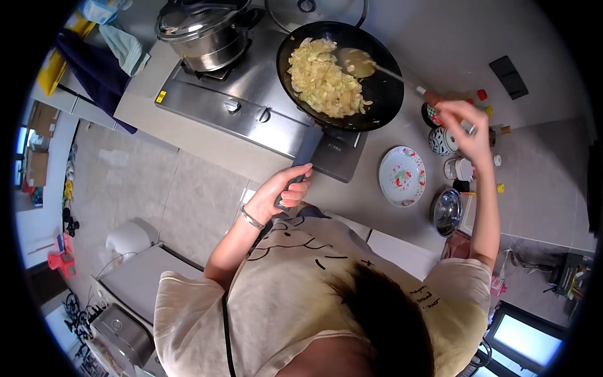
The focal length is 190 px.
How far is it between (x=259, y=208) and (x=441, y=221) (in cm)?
70.4

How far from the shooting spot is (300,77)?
0.426 meters

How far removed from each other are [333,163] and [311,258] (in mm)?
340

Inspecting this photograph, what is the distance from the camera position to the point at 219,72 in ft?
1.573

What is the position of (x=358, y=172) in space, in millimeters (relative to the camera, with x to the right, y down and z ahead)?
(149, -52, 569)

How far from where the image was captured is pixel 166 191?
1.246 metres

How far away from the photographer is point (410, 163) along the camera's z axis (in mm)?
595

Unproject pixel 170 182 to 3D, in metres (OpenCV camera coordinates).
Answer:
(-1.105, -0.062, 1.239)

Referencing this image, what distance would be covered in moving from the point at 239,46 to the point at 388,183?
2.044 ft

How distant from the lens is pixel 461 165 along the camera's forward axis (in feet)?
1.792

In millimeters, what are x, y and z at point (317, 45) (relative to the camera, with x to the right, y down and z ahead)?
(24, -401, 425)

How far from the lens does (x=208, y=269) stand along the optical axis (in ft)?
1.074

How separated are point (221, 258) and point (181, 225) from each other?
4.190 feet

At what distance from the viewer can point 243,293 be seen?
205 millimetres

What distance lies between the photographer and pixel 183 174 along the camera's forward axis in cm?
126.4

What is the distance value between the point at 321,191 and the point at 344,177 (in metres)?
0.078

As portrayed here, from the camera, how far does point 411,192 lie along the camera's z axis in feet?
1.965
